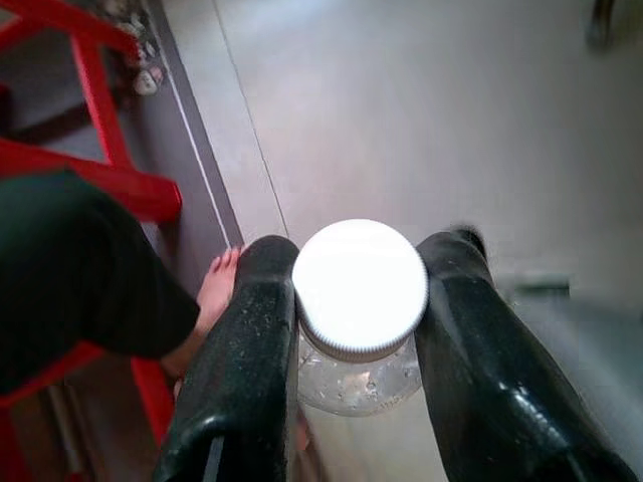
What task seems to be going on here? Gripping a capped container
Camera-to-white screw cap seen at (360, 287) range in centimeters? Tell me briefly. 8.0cm from the camera.
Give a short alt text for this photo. Black gripper holding a clear container with a white lid
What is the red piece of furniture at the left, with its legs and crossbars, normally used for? It looks like a stool or chair, which is normally used for sitting on.
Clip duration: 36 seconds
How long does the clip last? The clip lasts 36 seconds.
